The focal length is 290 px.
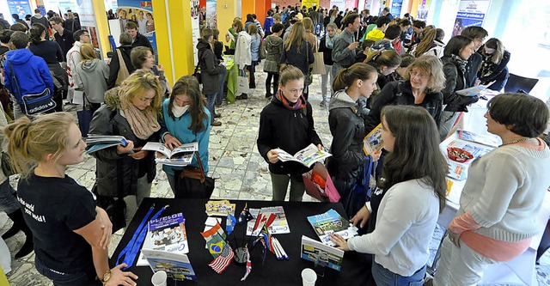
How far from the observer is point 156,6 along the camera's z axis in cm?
486

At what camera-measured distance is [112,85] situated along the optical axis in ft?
13.5

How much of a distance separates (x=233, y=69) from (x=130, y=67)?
2584mm

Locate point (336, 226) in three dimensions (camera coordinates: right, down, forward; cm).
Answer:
(38, 52, 183)

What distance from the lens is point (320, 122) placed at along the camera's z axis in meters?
5.68

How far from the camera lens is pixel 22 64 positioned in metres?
3.74

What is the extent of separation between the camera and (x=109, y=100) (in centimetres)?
215

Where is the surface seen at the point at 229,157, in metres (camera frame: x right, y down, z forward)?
(-0.67, 0.22, 4.38)

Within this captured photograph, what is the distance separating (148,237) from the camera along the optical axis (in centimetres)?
173

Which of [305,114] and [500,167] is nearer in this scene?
[500,167]

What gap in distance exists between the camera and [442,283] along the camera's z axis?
2.03 meters

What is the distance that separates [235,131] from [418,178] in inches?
163

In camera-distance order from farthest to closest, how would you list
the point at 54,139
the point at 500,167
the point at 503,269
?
the point at 503,269 → the point at 500,167 → the point at 54,139

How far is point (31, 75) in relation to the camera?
150 inches

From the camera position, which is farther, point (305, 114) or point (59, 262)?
point (305, 114)

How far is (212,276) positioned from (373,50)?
4.24 m

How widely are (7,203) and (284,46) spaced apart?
15.0 ft

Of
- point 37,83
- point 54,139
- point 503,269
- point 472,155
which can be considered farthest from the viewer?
point 37,83

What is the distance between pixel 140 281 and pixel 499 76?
579cm

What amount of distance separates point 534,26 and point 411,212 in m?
6.27

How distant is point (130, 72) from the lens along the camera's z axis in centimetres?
410

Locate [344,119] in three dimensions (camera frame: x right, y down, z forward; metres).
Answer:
(0.52, -0.18, 2.22)
